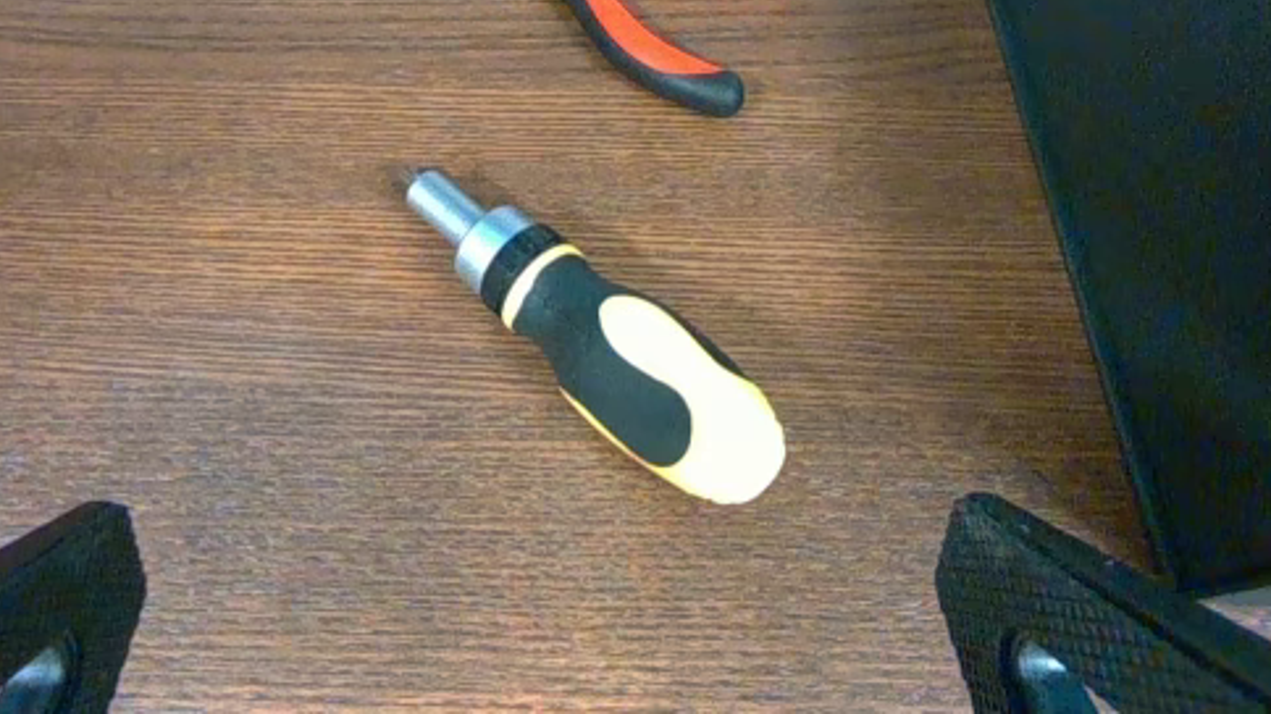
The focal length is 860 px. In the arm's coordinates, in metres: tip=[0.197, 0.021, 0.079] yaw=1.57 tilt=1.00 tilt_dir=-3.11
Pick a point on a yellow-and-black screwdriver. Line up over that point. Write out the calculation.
Yellow-and-black screwdriver: pixel (663, 395)
Where the gripper would land: (556, 643)
Offset right in the picture ≈ 0.022 m
Offset up in the picture ≈ 0.043 m
Picture right, in the arm's axes = (cos(yaw), sin(yaw)) = (cos(1.57), sin(1.57)) = (0.001, 1.000)
Picture up, in the arm's axes = (-sin(yaw), cos(yaw)) = (-1.000, 0.001)
Move = offset right · picture right + offset up · picture up = 0.022 · (0.001, 1.000) + 0.043 · (-1.000, 0.001) = (-0.043, 0.022) m
Target = tip + move = (0.197, 0.021) + (-0.043, 0.022) = (0.154, 0.043) m
Distance to move = √((-0.043)² + 0.022²) = 0.048 m
Lined up before the move (within 0.02 m)? 0.048 ≥ 0.02, so no
